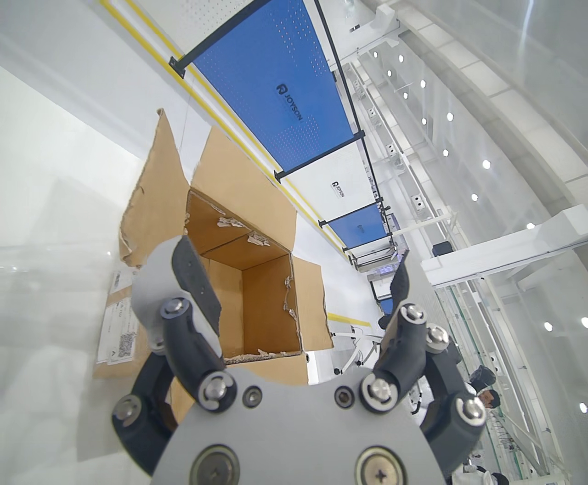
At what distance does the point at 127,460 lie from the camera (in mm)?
255

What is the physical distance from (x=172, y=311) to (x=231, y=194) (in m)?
0.328

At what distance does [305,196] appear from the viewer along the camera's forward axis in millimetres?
3286

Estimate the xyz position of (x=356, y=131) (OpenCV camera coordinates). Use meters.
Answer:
(0.642, -1.240, 2.430)

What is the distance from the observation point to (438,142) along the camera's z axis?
5.647 metres

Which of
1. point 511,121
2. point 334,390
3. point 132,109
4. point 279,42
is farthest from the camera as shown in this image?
point 511,121

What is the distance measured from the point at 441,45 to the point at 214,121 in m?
5.478

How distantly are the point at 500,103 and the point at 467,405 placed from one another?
598.2 cm

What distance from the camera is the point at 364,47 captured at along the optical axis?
5071mm

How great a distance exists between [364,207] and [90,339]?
3.627 meters

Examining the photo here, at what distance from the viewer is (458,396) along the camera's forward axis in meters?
0.065

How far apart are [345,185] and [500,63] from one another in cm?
408.4

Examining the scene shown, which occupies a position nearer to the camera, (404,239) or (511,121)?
(511,121)

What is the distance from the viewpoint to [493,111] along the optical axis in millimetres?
4074

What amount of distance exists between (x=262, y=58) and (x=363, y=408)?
232.2 centimetres

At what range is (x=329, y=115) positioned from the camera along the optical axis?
2214 millimetres

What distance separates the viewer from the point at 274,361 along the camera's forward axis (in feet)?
1.140

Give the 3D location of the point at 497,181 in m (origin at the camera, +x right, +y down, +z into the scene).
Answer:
(4.386, -1.344, 4.621)

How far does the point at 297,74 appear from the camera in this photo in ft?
6.126

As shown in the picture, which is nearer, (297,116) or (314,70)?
(314,70)

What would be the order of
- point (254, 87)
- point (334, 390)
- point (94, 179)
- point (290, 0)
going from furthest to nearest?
point (254, 87), point (290, 0), point (94, 179), point (334, 390)

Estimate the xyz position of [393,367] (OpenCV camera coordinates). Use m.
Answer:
(0.029, 0.039, 0.066)

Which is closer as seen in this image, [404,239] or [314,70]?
[314,70]
